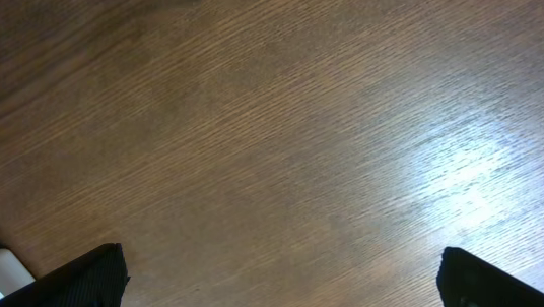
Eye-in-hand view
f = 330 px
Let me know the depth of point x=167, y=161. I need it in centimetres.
23.1 centimetres
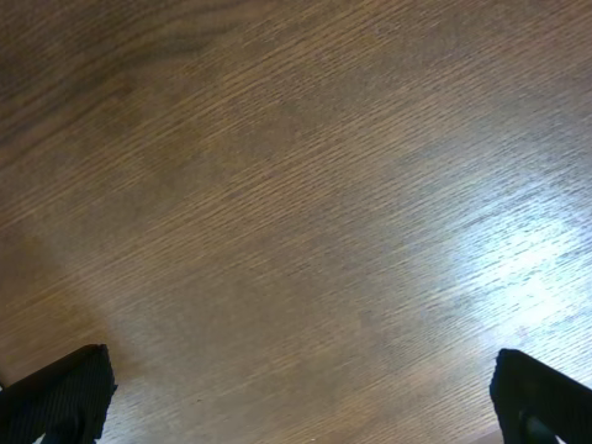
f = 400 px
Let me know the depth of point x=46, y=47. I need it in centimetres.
20.2 centimetres
